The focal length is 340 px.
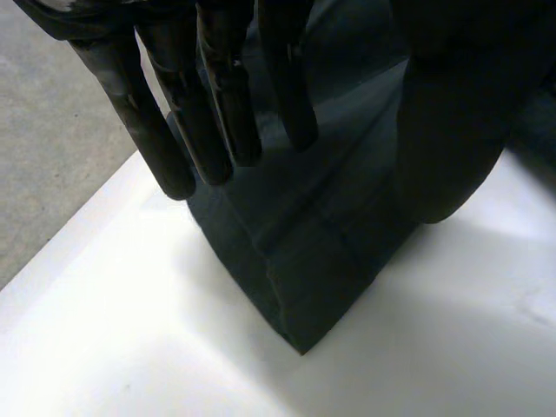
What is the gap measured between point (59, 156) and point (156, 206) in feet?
0.651

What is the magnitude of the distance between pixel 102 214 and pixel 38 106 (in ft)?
0.541

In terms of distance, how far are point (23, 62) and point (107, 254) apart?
27.9cm

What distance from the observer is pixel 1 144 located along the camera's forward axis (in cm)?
41.6

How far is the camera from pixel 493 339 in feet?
0.502

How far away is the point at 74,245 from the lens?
0.407 m

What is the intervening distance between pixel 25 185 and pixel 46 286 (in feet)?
0.493

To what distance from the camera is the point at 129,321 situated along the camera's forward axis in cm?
27.0

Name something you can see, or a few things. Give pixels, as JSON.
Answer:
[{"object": "shorts", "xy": [305, 260]}]

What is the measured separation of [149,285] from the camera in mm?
286

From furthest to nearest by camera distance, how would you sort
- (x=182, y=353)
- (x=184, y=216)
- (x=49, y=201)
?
(x=49, y=201) → (x=184, y=216) → (x=182, y=353)

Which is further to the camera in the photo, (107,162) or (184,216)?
(107,162)

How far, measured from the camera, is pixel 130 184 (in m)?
0.442

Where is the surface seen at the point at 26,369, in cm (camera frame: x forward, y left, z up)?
(28.9, 21.5, -13.5)

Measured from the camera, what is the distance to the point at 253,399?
18.4 cm

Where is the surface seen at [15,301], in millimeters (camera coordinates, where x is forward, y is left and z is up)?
(386, 301, -102)

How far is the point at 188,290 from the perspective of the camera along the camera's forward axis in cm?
26.1
